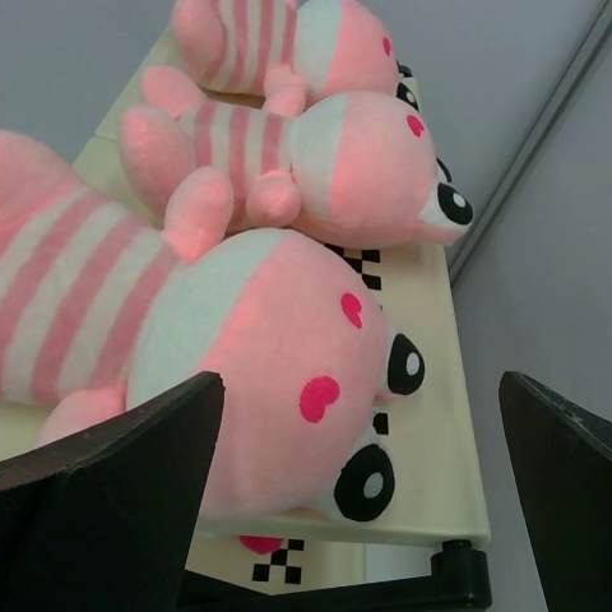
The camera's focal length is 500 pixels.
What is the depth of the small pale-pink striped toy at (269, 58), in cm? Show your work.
True span ≈ 15.8 cm
Opposite edges: (181, 58), (394, 58)
Span in pixels = 394 - 181 = 213 px
Distance = focal length * true span / span in pixels = 500 * 15.8 / 213 = 37.1 cm
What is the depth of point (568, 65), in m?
0.65
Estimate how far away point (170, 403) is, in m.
0.11
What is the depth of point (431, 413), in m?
0.26
